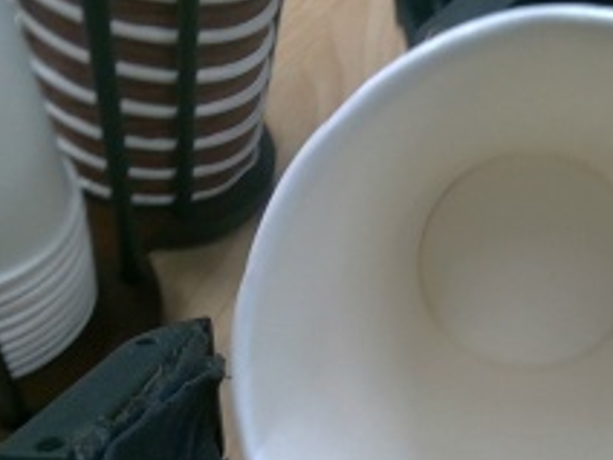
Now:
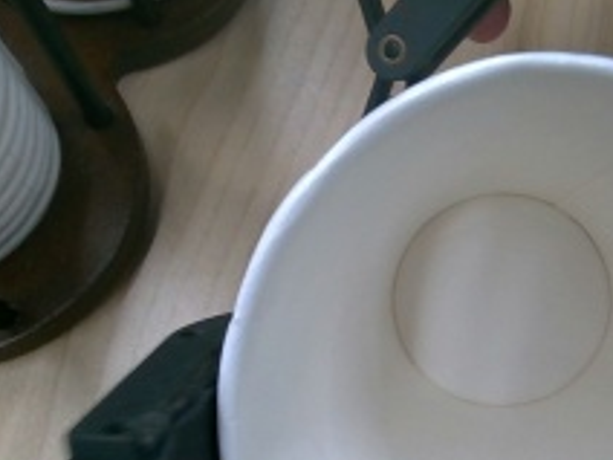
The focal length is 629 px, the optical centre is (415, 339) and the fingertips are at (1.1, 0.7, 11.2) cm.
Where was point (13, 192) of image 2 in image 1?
[60, 317]
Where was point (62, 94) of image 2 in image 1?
[111, 257]
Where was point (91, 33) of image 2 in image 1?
[144, 218]
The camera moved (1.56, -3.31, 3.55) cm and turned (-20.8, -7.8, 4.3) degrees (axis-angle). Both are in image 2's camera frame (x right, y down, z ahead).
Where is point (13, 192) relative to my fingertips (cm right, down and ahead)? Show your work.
Match in image 1: (60, 317)
Lens distortion: small
Corrected for the turn = (60, 317) rotated by (20.8, 7.8, -4.3) degrees = (136, 109)
Shift in x = 136 - 13 = 123 px
Pixels from centre = 136 - 415 = -279 px
Depth = (focal length * move right - pixels from centre * move ahead) / shift = (629 * 1.56 - (-279) * 3.55) / 123 = (981.24 - (-990.45)) / 123 = 1971.69 / 123 = 16.0 cm
Right of the camera ~ -10.4 cm
Down from the camera ~ -3.8 cm
From the fingertips = (right, down, depth) - fingertips = (-10.4, -3.8, 16.0) - (1.1, 0.7, 11.2) = (-11.5, -4.5, 4.8) cm
If I closed now, would that point be between the fingertips? no
